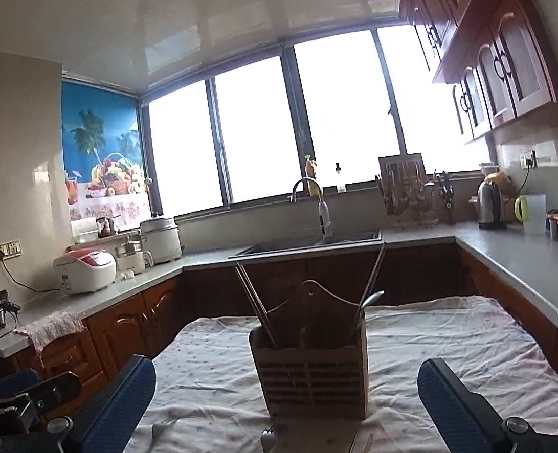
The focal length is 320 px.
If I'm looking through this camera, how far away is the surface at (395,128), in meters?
1.972 meters.

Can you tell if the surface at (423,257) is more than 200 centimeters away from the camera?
No.

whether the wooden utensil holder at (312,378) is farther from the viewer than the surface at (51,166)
No.

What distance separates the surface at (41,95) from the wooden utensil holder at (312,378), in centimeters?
208.0 centimeters.

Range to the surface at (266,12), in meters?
1.695 meters.

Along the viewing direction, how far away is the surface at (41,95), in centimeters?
139.1 centimeters.

